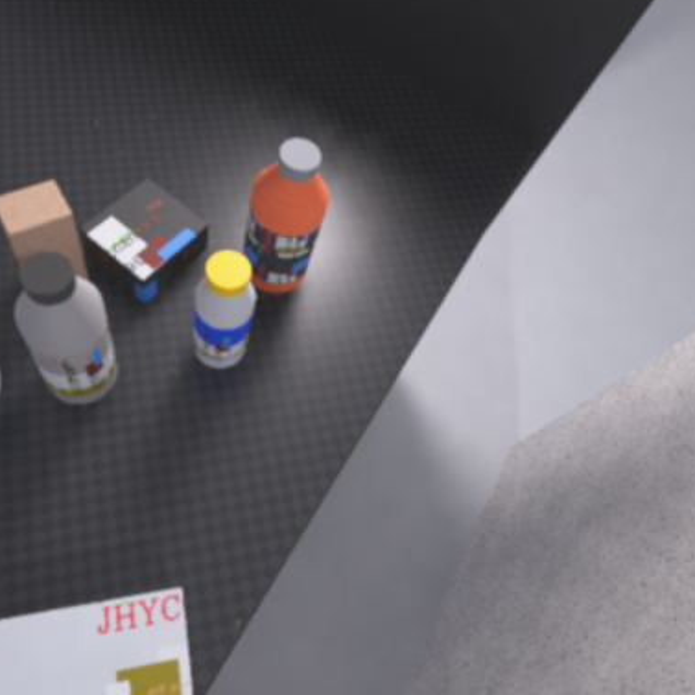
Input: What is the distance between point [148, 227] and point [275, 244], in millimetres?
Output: 112
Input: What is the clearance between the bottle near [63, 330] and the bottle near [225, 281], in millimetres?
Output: 63
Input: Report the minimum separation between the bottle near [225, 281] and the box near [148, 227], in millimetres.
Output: 50
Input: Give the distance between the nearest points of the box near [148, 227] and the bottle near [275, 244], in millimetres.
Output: 32
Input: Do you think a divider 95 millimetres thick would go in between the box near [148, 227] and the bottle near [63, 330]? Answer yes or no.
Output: no
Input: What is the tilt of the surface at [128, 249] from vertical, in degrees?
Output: 89
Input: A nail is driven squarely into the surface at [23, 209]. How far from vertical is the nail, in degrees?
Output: 0
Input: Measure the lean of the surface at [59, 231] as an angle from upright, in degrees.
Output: 0
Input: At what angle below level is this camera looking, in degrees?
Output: 60
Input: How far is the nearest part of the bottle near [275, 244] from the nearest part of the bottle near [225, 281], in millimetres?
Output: 45
